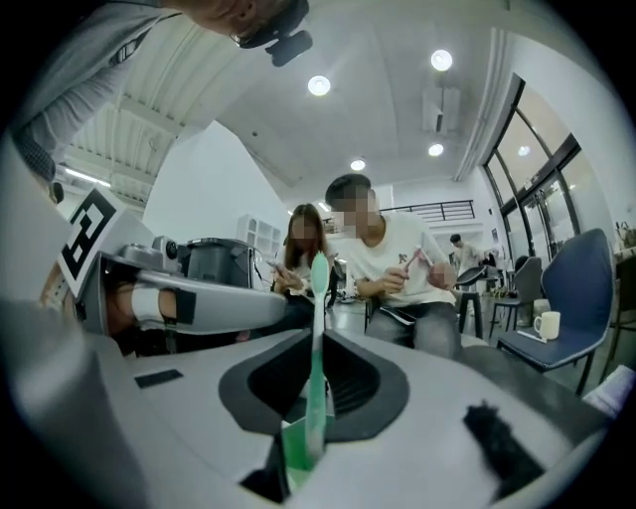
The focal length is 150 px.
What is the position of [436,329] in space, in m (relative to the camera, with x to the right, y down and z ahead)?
(0.388, 0.243, 0.394)

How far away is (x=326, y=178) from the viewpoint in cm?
658.3

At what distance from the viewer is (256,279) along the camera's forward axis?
1474 mm

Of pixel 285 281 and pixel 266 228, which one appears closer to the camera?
pixel 285 281

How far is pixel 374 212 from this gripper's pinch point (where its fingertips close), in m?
0.567

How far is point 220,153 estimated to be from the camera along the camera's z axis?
2177 millimetres

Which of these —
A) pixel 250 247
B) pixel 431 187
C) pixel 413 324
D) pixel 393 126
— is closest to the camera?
pixel 413 324

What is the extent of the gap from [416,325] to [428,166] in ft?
23.138

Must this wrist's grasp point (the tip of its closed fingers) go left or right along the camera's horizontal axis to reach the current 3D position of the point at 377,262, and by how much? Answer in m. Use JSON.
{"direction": "right", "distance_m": 0.258}

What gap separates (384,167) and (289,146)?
3981mm

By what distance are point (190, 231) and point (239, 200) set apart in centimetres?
117.9

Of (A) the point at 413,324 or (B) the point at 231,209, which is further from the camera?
(B) the point at 231,209

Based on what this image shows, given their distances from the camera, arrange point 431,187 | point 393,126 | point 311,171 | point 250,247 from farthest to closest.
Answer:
1. point 311,171
2. point 431,187
3. point 393,126
4. point 250,247

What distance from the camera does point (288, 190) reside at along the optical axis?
746.5 centimetres

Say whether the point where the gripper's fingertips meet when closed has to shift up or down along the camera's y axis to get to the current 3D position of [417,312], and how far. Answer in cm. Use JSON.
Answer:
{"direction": "down", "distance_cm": 17.2}

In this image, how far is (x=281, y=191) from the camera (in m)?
7.234

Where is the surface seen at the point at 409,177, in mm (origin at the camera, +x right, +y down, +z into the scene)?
(3695, -3230, 5198)

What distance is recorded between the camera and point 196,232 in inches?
73.61

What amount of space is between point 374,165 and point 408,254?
6.803 metres

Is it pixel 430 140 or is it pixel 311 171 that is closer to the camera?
pixel 430 140

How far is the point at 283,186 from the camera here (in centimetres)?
715.1

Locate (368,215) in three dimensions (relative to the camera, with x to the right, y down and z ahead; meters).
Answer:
(0.190, -0.161, 0.561)

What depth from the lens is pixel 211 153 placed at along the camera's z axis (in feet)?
6.584

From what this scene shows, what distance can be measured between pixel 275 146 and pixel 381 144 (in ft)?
13.004

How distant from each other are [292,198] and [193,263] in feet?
24.347

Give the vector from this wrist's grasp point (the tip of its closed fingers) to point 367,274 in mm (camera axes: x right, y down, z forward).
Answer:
(228, 34, 570)

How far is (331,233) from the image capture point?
6.757 meters
